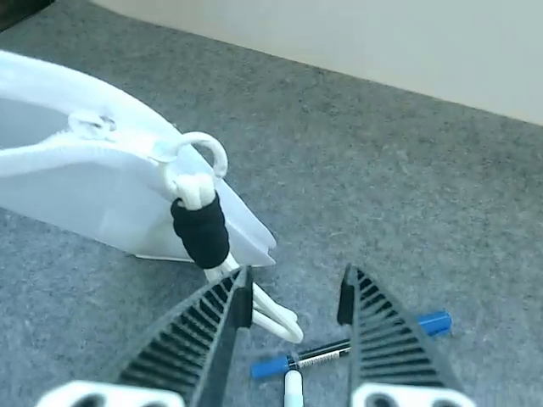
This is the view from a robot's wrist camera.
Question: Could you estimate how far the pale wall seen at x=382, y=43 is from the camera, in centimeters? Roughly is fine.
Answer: Roughly 42 centimeters.

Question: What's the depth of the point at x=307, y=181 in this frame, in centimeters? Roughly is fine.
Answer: Around 36 centimeters.

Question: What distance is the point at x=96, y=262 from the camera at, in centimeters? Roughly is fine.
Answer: 32 centimeters.

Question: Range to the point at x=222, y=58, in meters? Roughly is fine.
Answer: Maybe 0.49 meters.

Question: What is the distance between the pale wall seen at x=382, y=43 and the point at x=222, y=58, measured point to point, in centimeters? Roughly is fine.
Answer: About 20 centimeters.

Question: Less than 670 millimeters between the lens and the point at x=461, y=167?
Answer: yep

